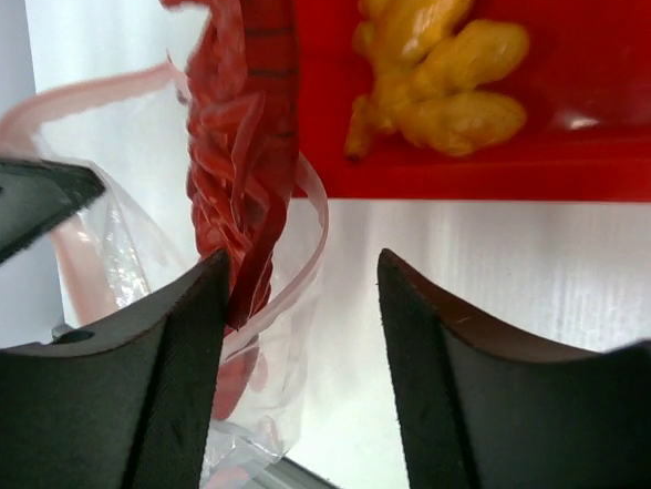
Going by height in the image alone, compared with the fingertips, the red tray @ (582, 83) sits higher.
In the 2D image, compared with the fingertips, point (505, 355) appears lower.
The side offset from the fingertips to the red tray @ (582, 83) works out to 124 millimetres right.
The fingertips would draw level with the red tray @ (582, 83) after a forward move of 86 millimetres.
